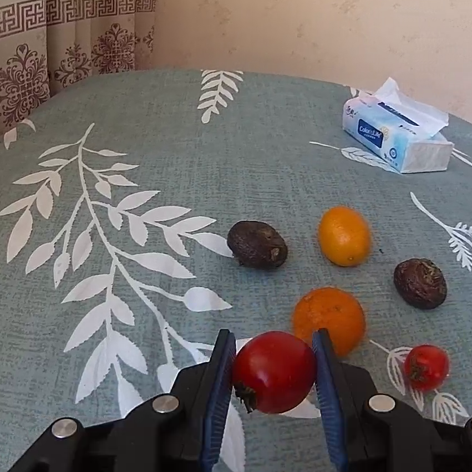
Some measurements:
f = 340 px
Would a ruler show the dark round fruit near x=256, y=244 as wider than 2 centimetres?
Yes
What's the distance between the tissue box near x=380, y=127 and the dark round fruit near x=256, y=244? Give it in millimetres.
Approx. 252 millimetres
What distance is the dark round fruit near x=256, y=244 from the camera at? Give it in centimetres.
Approx. 21.2 centimetres
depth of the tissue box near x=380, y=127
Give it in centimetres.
Approx. 36.9 centimetres
